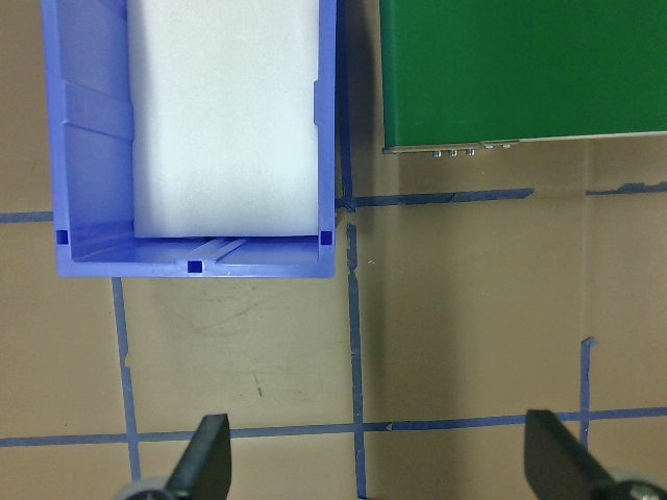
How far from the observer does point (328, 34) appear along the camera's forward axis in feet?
1.102

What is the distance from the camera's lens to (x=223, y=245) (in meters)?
0.434

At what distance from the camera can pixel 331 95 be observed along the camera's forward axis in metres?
0.340

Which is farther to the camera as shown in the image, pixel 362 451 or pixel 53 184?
pixel 362 451

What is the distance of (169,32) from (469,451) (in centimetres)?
51.4

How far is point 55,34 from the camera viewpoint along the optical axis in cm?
34.0

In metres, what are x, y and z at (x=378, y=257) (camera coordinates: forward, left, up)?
(0.491, -0.042, -0.007)

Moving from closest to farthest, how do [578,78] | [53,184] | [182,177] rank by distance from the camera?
[53,184] → [578,78] → [182,177]

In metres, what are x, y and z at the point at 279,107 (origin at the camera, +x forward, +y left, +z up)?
(0.442, 0.053, 0.131)

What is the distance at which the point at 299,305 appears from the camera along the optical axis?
0.499 metres

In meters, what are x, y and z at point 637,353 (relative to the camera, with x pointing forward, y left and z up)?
(0.503, -0.313, -0.108)

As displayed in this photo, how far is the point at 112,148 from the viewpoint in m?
0.411

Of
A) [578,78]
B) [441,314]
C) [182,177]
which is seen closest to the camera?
[578,78]

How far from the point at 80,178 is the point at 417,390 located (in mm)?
373

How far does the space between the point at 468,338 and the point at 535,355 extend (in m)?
0.073

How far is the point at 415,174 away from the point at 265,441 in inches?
12.72

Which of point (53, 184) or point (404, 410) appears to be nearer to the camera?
point (53, 184)

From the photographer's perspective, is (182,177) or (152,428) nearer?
(182,177)

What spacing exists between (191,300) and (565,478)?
0.435m

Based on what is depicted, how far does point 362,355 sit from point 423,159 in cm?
21.1

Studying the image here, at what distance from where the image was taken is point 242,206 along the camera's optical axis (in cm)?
45.3

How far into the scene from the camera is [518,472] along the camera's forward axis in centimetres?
52.1

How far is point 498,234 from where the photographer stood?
1.600 feet
